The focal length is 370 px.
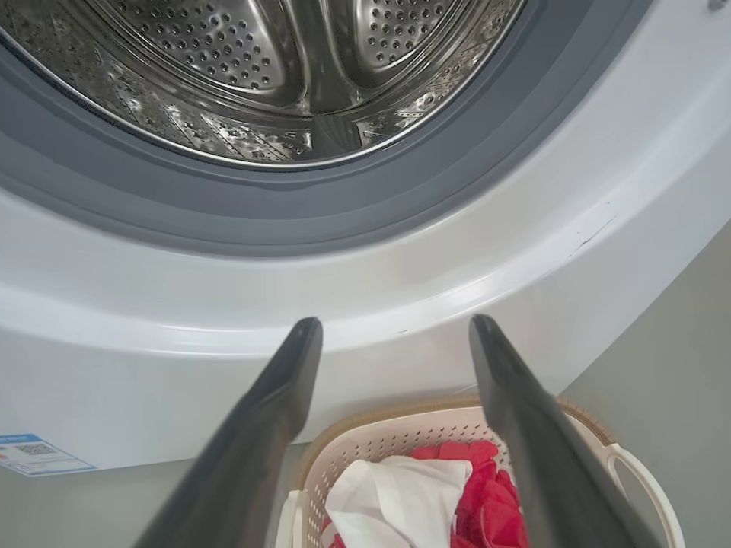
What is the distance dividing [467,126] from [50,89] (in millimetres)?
233

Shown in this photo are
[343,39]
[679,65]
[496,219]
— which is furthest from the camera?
[343,39]

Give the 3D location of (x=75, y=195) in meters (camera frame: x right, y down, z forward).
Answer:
(-0.142, -0.038, 0.188)

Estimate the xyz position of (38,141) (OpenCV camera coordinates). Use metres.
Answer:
(-0.154, -0.063, 0.179)

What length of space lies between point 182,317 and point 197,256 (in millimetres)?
61

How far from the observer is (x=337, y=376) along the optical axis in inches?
12.72

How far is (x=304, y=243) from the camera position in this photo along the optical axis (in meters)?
0.232

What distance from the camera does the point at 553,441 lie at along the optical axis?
0.202ft

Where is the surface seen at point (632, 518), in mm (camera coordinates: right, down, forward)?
(38, 35, 50)

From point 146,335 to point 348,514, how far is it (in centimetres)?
19.5

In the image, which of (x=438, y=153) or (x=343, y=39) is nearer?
(x=438, y=153)

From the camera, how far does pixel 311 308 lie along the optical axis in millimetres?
279

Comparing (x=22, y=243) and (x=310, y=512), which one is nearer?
(x=22, y=243)

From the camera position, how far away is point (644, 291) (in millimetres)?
292

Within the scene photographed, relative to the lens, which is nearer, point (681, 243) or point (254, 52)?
point (681, 243)

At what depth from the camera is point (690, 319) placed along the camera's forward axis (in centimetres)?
60.1

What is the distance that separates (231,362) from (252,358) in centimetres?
1.7

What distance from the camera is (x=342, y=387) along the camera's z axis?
34.0 cm

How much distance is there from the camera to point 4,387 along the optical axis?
0.279 meters

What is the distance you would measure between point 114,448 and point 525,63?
0.494 metres

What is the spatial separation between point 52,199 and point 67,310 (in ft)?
0.286

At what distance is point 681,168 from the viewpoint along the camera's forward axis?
194mm

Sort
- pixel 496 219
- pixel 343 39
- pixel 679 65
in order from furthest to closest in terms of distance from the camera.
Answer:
pixel 343 39 → pixel 496 219 → pixel 679 65
